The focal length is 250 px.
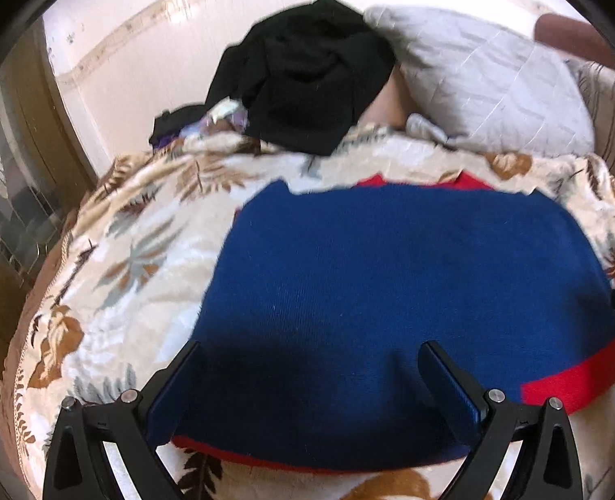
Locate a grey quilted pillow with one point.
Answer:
[493,84]

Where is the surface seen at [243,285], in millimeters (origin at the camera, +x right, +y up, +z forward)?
(-44, -24, 167)

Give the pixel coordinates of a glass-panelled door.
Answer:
[15,185]

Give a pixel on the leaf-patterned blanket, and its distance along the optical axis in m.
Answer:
(140,250), 0.270 m

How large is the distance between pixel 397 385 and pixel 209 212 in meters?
0.27

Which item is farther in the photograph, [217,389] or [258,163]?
[258,163]

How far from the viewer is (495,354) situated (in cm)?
10.7

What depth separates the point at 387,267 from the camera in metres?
0.16

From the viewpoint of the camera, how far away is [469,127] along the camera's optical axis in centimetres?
28.8

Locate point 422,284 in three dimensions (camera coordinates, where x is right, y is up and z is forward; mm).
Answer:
(75, -21, 149)

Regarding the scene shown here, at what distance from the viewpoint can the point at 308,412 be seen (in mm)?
108

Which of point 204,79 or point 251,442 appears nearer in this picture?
point 251,442

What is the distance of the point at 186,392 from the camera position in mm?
81

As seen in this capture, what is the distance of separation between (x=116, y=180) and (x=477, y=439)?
2.165 ft

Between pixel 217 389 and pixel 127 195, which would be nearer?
pixel 217 389

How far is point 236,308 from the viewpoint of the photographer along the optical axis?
0.512ft

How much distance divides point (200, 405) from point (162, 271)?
144 millimetres

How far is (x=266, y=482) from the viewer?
0.10 meters

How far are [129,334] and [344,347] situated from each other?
0.19 meters

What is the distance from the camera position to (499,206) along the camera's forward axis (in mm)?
202
